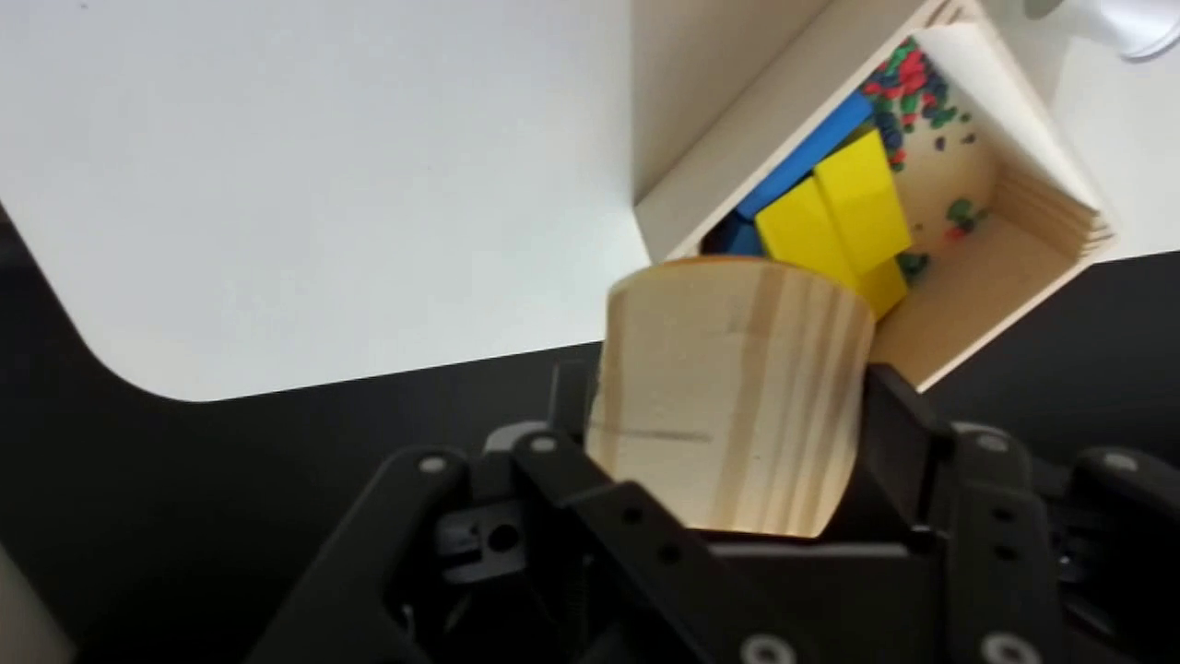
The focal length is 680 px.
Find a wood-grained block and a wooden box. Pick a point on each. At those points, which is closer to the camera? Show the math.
Wood-grained block: pixel (727, 396), depth: about 16.1 cm
Wooden box: pixel (944, 181), depth: about 30.4 cm
Compare the depths: 16.1 < 30.4
Closer to the camera: wood-grained block
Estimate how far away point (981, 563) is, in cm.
8.6
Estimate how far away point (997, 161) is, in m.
0.301
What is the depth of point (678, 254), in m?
0.245
